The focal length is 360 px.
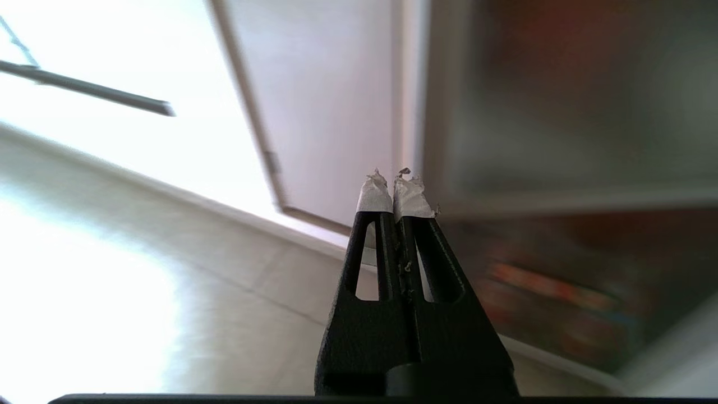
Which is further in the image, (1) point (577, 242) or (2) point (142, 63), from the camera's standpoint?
(2) point (142, 63)

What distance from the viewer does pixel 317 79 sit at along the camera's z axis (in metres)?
1.023

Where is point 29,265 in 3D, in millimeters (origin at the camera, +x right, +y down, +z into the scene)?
(-1668, 318, 1805)

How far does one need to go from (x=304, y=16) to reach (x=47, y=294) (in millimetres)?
1780

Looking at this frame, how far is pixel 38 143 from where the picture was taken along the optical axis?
7.766ft

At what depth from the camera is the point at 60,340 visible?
59.73 inches

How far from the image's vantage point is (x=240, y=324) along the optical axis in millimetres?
1450

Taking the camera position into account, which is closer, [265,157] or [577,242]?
[577,242]

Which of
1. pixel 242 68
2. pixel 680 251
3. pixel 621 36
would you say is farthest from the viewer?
pixel 242 68

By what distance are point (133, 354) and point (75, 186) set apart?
126.4 centimetres

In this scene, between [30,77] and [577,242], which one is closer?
[577,242]

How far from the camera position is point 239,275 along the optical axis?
1.596 m

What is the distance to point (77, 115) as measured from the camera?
1873 mm

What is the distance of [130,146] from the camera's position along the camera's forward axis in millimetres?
1825

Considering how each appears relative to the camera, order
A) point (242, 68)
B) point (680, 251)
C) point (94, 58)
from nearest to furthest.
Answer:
1. point (680, 251)
2. point (242, 68)
3. point (94, 58)

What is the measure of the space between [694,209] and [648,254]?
0.133 m

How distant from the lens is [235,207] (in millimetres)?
1751

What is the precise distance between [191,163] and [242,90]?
2.095ft

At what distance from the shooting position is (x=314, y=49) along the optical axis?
0.960 m

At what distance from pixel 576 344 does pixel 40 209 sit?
264.0 centimetres

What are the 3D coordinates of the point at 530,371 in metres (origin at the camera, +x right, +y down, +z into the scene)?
(0.565, 0.567, 1.208)

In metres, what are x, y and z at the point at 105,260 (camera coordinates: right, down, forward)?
(-1.252, 0.282, 1.761)

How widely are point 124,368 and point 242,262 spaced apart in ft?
1.920
